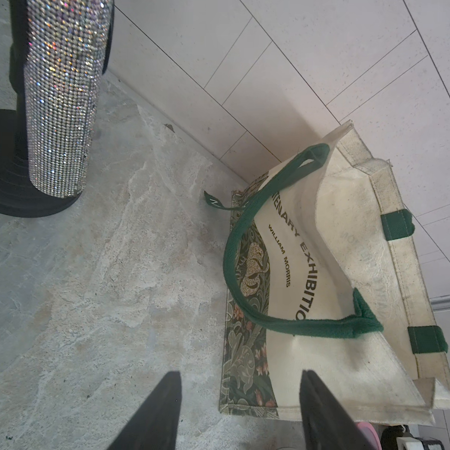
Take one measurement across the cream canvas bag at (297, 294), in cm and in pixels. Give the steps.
Actual size ≈ 28.6 cm
Endpoints: (226, 311), (419, 266)
Size in pixels = √((419 − 226)² + (311 − 266)²) = 198 px
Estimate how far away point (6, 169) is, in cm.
25.0
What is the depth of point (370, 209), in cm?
38.6
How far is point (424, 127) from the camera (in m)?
0.423
